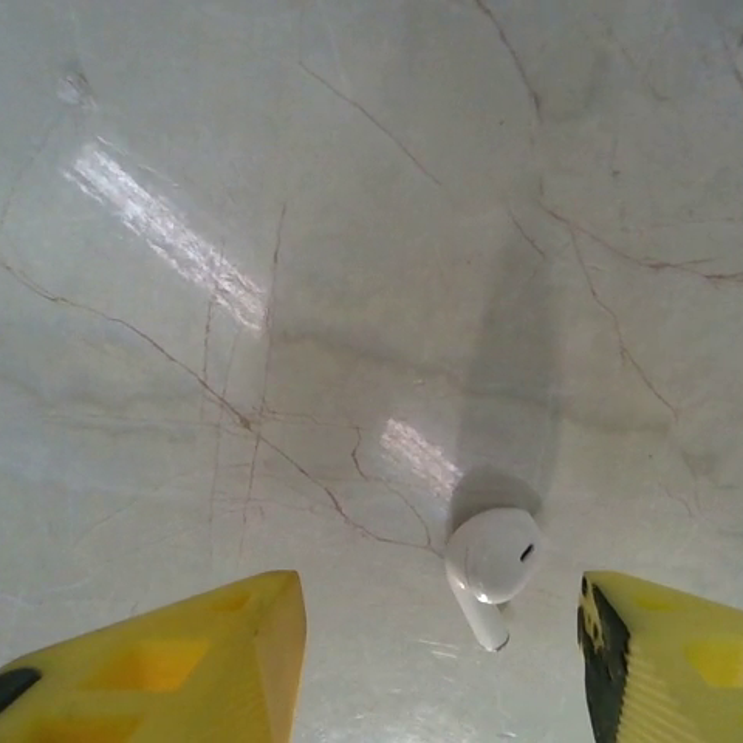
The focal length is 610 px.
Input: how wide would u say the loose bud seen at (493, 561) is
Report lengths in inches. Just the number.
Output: 0.6
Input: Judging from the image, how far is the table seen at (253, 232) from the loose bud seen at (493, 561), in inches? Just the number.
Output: 2.8
